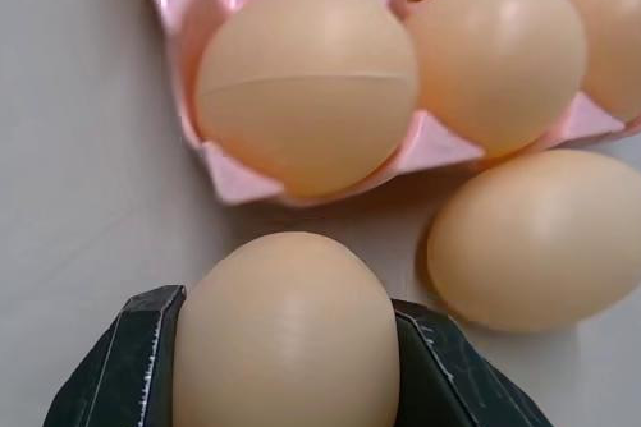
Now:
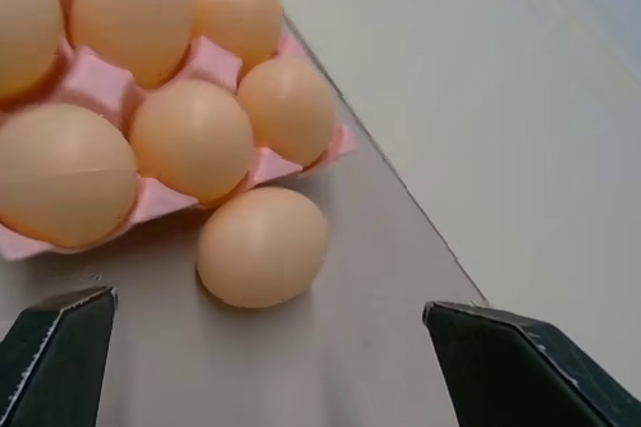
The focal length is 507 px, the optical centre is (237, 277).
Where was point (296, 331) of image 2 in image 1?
[574, 363]
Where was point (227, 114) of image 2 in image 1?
[556, 22]
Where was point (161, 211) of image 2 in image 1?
[434, 161]
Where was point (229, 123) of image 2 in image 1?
[559, 36]
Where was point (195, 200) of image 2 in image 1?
[480, 151]
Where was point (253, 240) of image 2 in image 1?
[572, 221]
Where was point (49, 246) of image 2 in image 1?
[279, 189]
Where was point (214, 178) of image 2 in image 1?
[517, 120]
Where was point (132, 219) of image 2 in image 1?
[394, 167]
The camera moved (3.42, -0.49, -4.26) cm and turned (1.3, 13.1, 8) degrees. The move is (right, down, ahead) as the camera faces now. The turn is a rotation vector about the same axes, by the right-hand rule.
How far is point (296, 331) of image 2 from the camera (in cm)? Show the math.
In image 1: (574, 363)
Lens distortion: small
Without the rotation = (574, 363) rotated by (-1.3, -13.1, -8) degrees = (436, 329)
Parallax in x = 436 - 296 = 140 px
Pixels from centre = 436 - 237 = 199 px
Depth = (focal length * move right - pixels from centre * move ahead) / parallax = (507 * 3.42 - 199 * (-4.26)) / 140 = (1733.94 - (-847.74)) / 140 = 2581.68 / 140 = 18.4 cm
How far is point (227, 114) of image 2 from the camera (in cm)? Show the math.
In image 1: (556, 22)
Lens distortion: small
Without the rotation = (556, 22) rotated by (-1.3, -13.1, -8) degrees = (378, 30)
Parallax in x = 378 - 227 = 151 px
Pixels from centre = 378 - 237 = 141 px
Depth = (focal length * move right - pixels from centre * move ahead) / parallax = (507 * 3.42 - 141 * (-4.26)) / 151 = (1733.94 - (-600.66)) / 151 = 2334.6 / 151 = 15.5 cm
